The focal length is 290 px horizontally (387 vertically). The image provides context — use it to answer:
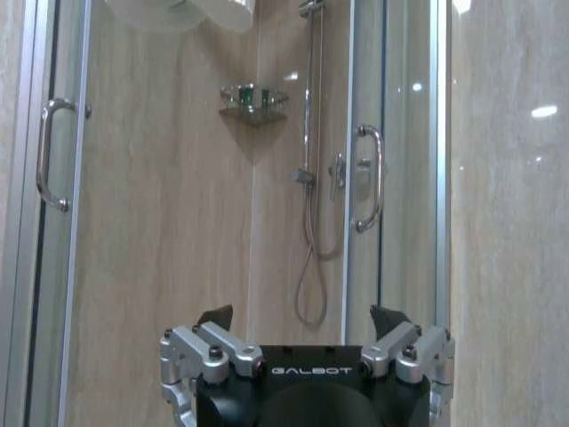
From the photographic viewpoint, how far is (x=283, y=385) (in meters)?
0.123

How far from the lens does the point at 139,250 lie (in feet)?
3.484

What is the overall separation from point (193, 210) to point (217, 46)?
55.9 centimetres

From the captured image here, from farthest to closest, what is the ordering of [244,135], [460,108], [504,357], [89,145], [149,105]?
[244,135] → [149,105] → [89,145] → [460,108] → [504,357]

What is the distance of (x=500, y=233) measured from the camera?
0.756m

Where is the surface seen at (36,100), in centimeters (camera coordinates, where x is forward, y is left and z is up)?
(82.0, 71.7, 24.7)

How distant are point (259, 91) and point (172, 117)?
0.392 m

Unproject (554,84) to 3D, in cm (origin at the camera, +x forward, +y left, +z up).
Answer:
(71.3, -64.2, 24.1)

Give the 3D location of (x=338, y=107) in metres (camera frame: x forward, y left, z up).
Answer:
(1.137, -0.190, 0.323)

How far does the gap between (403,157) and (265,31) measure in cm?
91.1

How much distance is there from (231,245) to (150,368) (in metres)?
0.493

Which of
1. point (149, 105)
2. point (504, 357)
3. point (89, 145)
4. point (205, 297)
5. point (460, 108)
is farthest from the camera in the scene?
point (205, 297)

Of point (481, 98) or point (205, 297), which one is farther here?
point (205, 297)

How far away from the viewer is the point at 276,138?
53.47 inches

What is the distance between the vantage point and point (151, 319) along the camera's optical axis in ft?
3.588

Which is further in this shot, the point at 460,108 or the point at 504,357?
the point at 460,108

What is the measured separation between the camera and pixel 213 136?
1.289 metres

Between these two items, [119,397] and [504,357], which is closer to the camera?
[504,357]

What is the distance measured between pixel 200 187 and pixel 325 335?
688mm

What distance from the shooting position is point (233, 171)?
4.478 feet

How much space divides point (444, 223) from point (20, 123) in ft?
3.960

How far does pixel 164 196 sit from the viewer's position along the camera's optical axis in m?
1.128

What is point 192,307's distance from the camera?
3.991 feet
